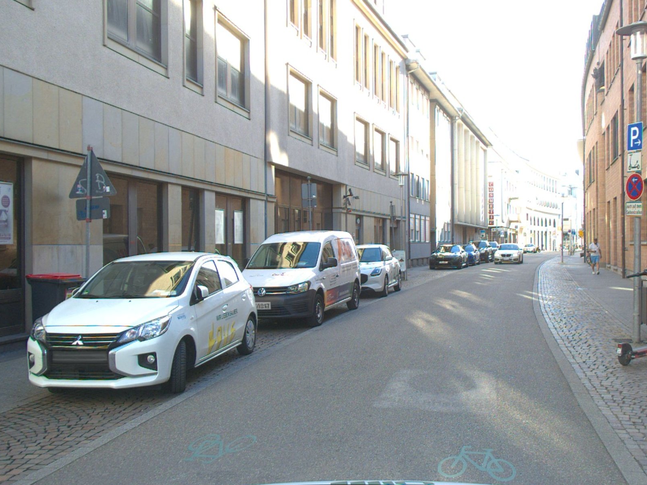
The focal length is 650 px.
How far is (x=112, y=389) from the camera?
22.2 feet

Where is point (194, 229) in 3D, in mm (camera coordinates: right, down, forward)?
(-3022, -294, 15427)

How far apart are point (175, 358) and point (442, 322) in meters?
6.61

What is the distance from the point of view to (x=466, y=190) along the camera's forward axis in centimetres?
6144

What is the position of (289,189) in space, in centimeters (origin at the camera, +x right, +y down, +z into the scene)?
(-119, -178, 2311)

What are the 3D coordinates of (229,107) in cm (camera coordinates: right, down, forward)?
(-248, -338, 1723)

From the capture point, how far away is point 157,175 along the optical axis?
13571 mm

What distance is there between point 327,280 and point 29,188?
18.4 feet

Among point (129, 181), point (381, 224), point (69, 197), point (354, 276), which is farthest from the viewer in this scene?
point (381, 224)

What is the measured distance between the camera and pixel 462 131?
2285 inches

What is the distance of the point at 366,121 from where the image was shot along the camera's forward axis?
103ft

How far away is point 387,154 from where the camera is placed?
34699 millimetres

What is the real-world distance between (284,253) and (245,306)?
241 inches

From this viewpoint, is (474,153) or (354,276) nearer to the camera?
(354,276)

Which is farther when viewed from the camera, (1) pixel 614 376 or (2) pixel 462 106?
(2) pixel 462 106

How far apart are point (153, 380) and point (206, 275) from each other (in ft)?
7.49

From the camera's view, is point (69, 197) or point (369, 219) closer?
point (69, 197)

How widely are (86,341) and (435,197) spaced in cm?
4275

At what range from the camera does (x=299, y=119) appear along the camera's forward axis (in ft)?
75.1

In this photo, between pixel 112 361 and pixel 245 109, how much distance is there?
12.6m

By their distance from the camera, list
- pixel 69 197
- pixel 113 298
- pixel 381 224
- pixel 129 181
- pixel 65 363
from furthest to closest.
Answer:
pixel 381 224 → pixel 129 181 → pixel 69 197 → pixel 113 298 → pixel 65 363

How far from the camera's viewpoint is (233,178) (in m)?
17.4

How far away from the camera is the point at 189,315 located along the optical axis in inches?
292
